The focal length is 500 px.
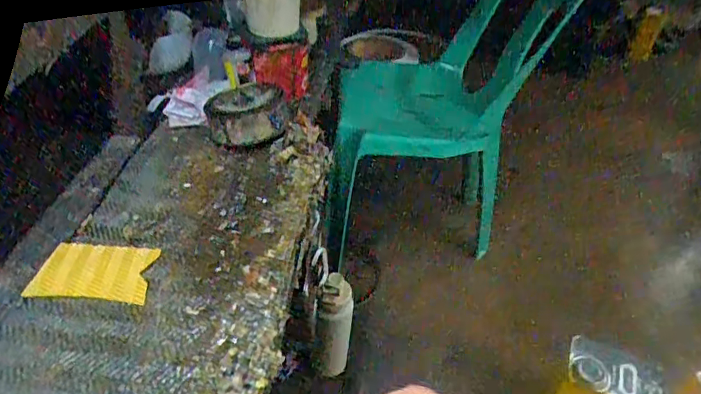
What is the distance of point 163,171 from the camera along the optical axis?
0.61m

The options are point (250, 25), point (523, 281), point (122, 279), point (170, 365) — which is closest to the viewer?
point (170, 365)

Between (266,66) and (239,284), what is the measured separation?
0.41 meters

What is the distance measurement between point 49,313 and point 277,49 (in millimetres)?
454

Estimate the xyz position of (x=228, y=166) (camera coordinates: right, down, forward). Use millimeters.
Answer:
(-149, -37, 610)

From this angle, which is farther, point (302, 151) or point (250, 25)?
point (250, 25)

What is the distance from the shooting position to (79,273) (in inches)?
18.60

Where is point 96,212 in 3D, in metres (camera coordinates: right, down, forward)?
(-0.275, 0.016, 0.542)

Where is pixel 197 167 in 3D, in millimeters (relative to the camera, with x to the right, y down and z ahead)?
(-189, -37, 622)

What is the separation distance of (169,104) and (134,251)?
300 mm

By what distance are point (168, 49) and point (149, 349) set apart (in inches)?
22.74

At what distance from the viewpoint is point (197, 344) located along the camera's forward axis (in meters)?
0.42

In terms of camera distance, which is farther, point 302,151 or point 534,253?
point 534,253

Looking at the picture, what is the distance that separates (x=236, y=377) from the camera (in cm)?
39.2

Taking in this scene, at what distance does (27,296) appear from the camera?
45.7cm

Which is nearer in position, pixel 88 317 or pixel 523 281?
pixel 88 317

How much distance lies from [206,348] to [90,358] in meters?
0.09

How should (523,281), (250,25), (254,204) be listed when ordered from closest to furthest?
1. (254,204)
2. (250,25)
3. (523,281)

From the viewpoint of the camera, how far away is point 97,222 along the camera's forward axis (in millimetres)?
536

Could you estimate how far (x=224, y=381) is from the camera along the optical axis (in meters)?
0.39

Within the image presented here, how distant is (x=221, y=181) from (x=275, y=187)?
0.239 ft

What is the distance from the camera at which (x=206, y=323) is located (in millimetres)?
434

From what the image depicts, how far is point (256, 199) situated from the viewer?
55.8 centimetres
